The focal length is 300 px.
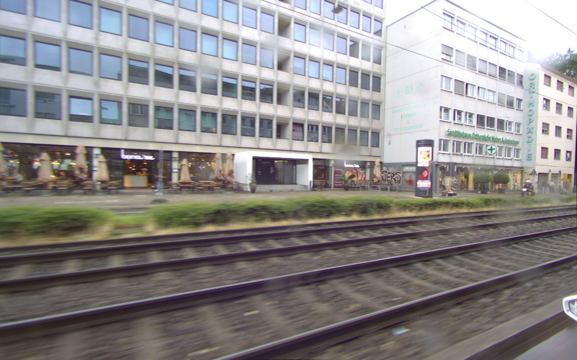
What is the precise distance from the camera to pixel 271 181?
2855 centimetres

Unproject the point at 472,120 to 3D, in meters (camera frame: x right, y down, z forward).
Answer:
(21.53, -7.04, 35.11)

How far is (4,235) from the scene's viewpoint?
614 cm

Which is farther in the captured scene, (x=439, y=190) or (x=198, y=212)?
(x=439, y=190)

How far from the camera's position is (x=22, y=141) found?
66.1ft

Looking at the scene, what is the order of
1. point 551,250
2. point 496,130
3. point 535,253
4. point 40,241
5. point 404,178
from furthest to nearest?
point 496,130 → point 404,178 → point 551,250 → point 535,253 → point 40,241

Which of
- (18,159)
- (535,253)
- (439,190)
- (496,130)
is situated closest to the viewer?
(535,253)

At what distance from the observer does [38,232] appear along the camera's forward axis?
21.2ft

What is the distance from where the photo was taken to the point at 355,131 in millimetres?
35230

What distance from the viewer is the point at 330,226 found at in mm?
10094

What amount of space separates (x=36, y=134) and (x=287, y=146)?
1992 centimetres

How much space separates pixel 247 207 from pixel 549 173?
2126 inches

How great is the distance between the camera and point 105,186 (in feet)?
69.2

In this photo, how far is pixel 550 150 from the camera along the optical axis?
140ft

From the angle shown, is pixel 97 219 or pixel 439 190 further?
pixel 439 190

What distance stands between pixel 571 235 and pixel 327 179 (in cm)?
2437

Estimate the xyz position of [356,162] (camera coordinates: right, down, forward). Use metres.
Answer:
(8.04, -2.31, 36.08)

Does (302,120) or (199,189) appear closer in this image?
(199,189)

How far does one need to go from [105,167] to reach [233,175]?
843 cm

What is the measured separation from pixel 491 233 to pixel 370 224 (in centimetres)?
340

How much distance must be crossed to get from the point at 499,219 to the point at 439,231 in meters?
5.87

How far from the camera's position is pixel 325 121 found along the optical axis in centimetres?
3271

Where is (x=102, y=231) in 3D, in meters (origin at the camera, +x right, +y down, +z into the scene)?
(-4.47, 1.12, 7.01)
